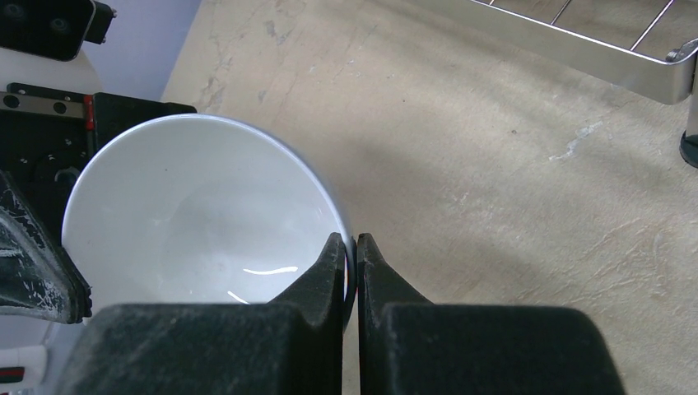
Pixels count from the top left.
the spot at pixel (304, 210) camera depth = 0.16m.
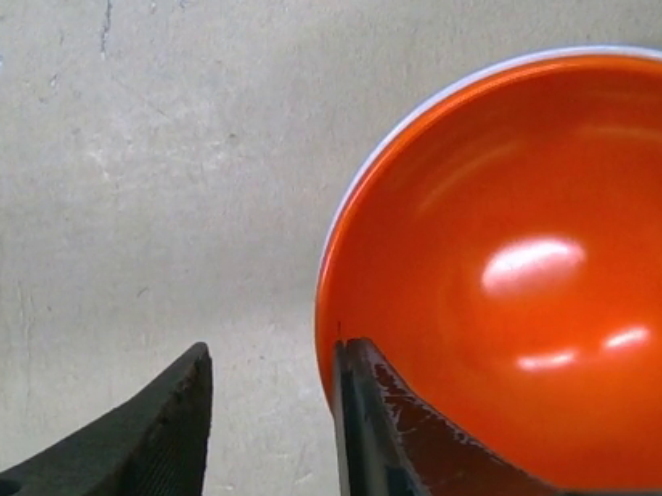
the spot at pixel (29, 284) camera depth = 0.24m.
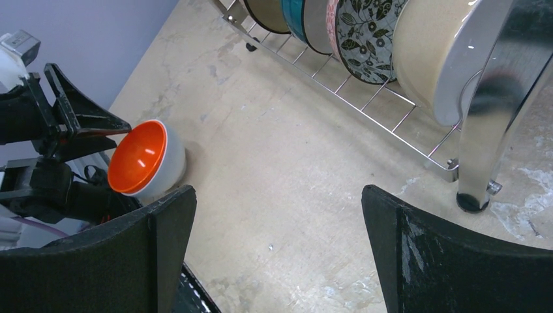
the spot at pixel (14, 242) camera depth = 0.68m.
